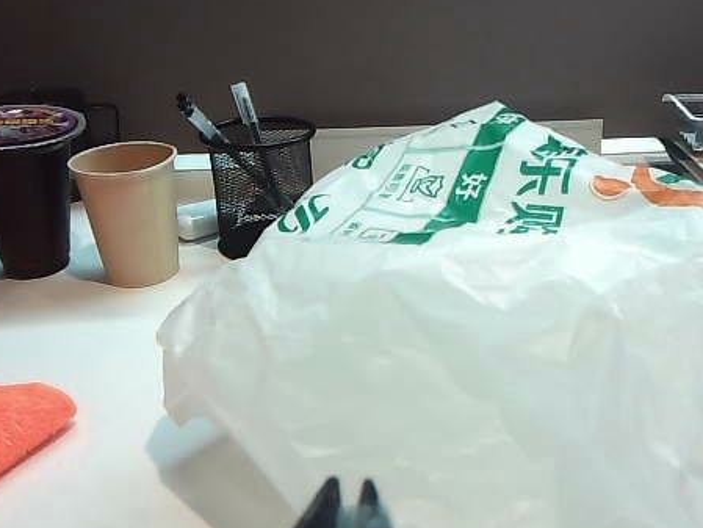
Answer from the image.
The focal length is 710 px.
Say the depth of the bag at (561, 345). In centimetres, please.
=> About 25.5 centimetres.
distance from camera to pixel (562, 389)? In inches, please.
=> Close to 10.3 inches.
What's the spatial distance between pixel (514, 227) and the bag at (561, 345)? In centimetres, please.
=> Straight line: 7.5 centimetres.
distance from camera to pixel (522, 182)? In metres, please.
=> Close to 0.325 metres.
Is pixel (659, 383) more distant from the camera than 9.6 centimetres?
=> yes
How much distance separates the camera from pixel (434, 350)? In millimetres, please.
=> Around 276 millimetres.
